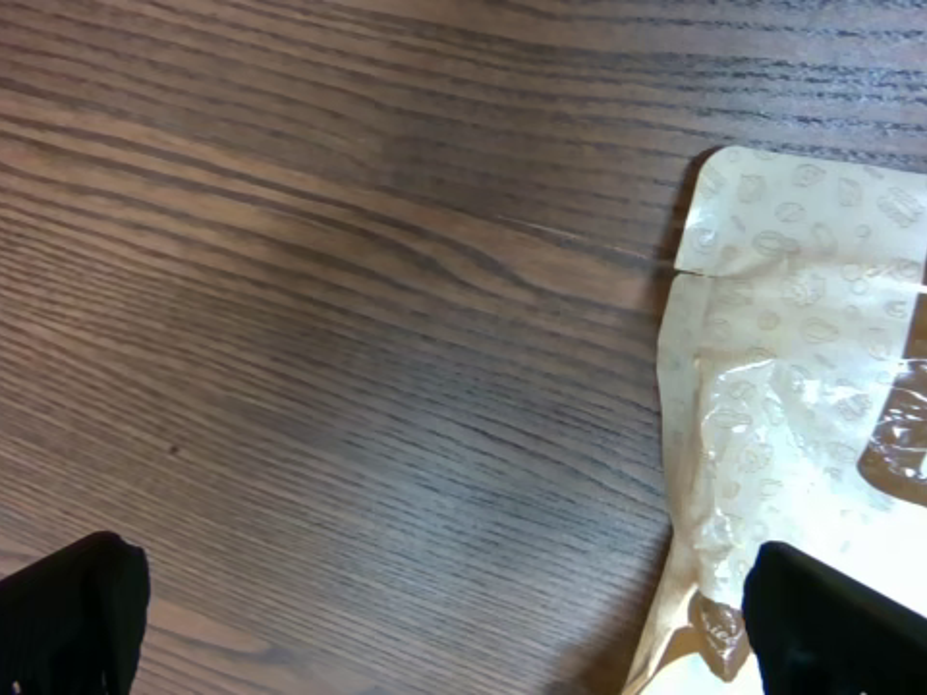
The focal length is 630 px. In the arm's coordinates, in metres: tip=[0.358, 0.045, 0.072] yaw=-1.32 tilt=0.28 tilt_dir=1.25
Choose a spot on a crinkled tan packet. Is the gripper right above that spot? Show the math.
Crinkled tan packet: at (858, 329)
Going straight down, the gripper lands at: (504, 390)
Offset right in the image: about 0.080 m
Offset up in the image: about 0.024 m
Image right, in the arm's axes = (cos(yaw), sin(yaw)) = (cos(-1.32), sin(-1.32)) = (0.248, -0.969)
Image up, in the arm's axes = (-sin(yaw), cos(yaw)) = (0.969, 0.248)
Move = offset right * image right + offset up * image up = 0.080 * (0.248, -0.969) + 0.024 * (0.969, 0.248) = (0.043, -0.072) m
New position = tip + move = (0.358, 0.045) + (0.043, -0.072) = (0.401, -0.027) m
Distance to move = sqrt(0.043^2 + (-0.072)^2) = 0.084 m
Lined up (within 0.02 m)? 0.084 >= 0.02, so no
